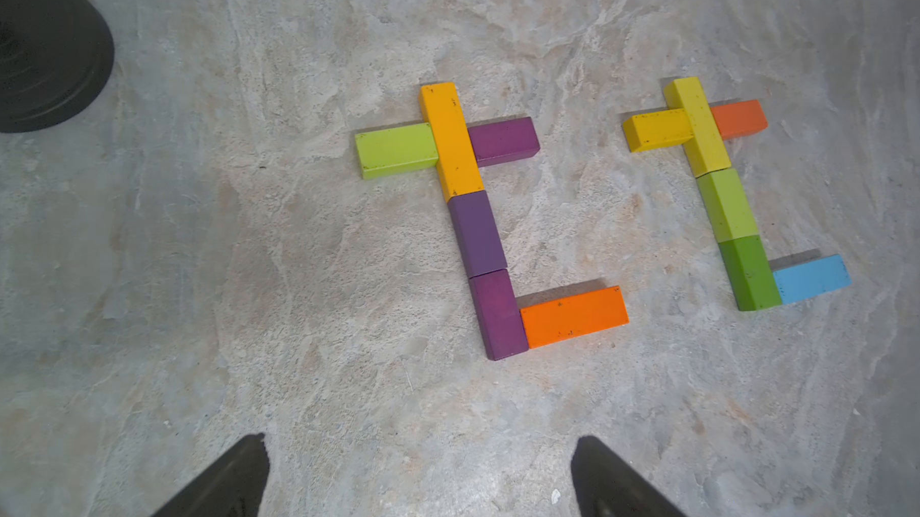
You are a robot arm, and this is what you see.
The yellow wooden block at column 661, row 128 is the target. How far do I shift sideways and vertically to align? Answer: Right by 0.214 meters / up by 0.045 meters
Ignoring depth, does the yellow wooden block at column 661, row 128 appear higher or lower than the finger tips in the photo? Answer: Higher
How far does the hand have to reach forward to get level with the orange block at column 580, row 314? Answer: 0.148 meters
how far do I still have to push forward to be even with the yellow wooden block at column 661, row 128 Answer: 0.258 meters
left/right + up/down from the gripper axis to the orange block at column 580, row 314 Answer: Right by 0.119 meters / down by 0.066 meters
